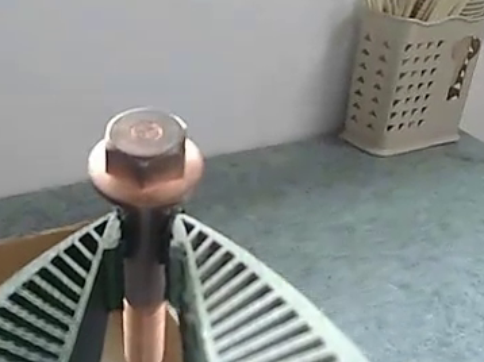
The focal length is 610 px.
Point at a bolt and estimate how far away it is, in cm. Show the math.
Position in the image: (146, 138)
Opposite edges: (106, 147), (184, 147)
Size in pixels = 184 - 106 = 78 px
Real size ≈ 1.5 cm
Depth = focal length · real size / size in pixels = 610 · 1.5 / 78 = 11.7 cm
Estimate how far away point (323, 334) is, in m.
0.095
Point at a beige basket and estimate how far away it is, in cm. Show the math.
Position in the image: (414, 69)
Opposite edges: (352, 70), (467, 89)
Size in pixels = √((467 - 352)² + (89 - 70)²) = 117 px
Real size ≈ 12.0 cm
Depth = focal length · real size / size in pixels = 610 · 12.0 / 117 = 62.6 cm
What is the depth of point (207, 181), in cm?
59.7
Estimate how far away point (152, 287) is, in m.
0.140
